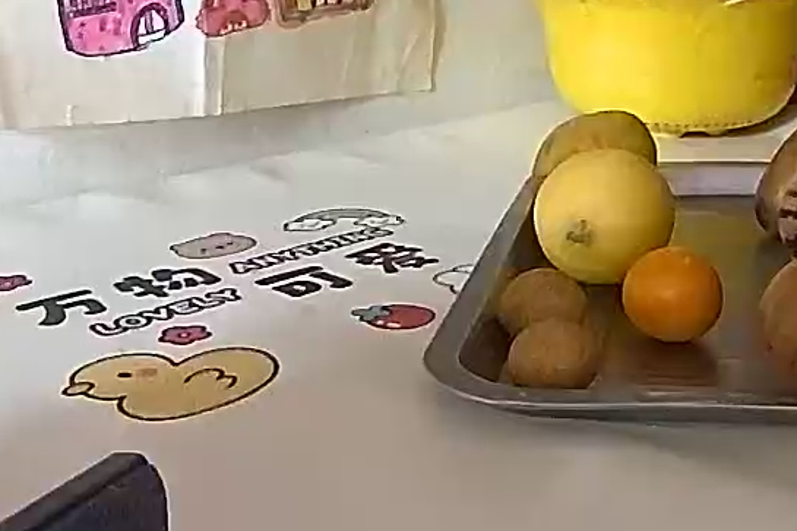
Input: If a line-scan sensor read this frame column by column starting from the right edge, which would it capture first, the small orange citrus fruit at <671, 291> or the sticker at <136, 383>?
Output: The small orange citrus fruit.
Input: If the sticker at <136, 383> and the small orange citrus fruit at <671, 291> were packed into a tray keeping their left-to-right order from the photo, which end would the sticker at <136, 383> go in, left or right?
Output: Left.
